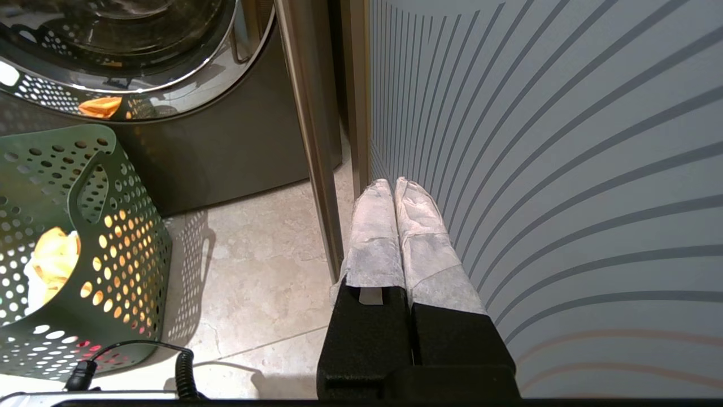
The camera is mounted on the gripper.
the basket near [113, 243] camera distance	58.9 centimeters.
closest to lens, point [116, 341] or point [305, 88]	Point [305, 88].
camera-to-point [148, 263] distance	70.0 centimeters.
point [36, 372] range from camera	58.8 centimeters.
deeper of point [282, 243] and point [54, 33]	Point [282, 243].
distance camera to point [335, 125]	85.9 centimeters.
